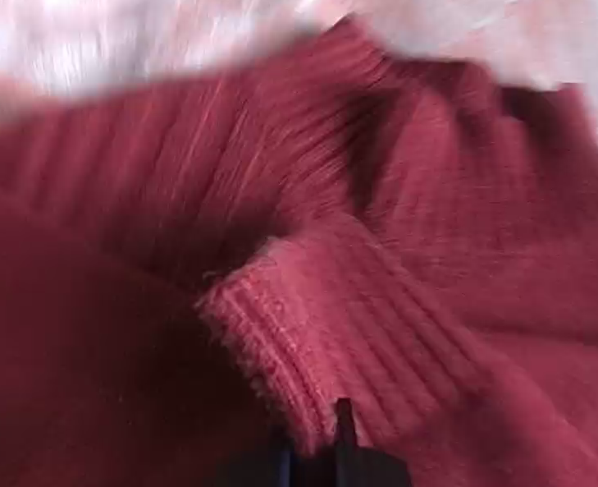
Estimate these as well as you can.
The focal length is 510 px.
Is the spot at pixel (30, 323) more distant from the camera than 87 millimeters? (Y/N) Y
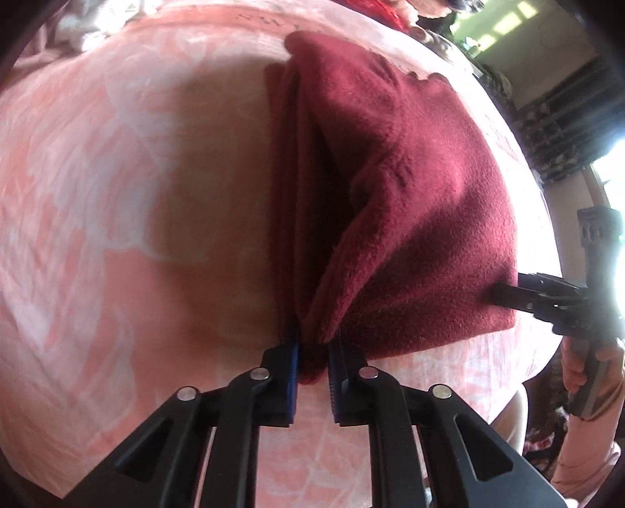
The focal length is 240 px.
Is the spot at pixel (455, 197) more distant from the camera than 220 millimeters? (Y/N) N
